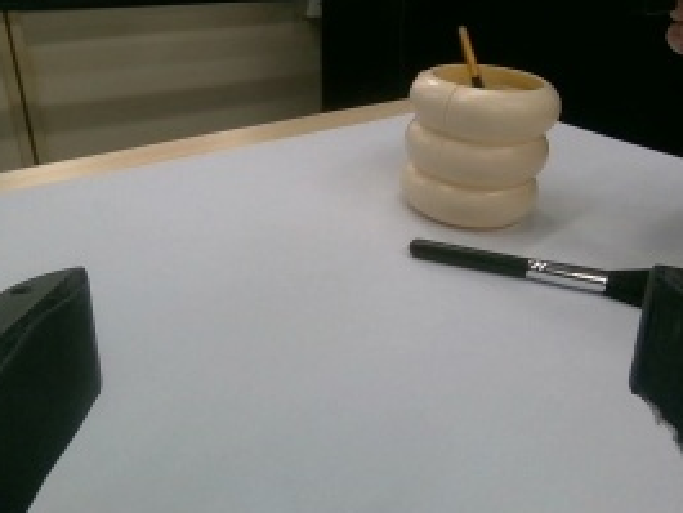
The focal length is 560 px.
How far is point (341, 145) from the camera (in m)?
0.547
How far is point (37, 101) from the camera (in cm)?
143.0
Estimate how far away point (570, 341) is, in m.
0.295
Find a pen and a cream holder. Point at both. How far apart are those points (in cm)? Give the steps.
Pen: pixel (622, 282), depth ≈ 32.8 cm
Cream holder: pixel (475, 132), depth ≈ 36.4 cm
Gap across the image ≈ 12.2 cm
Depth gap = 36.4 − 32.8 = 3.6 cm
Straight-line distance = √(gap across the image² + depth gap²) = √(12.2² + 3.6²) = 12.7 cm
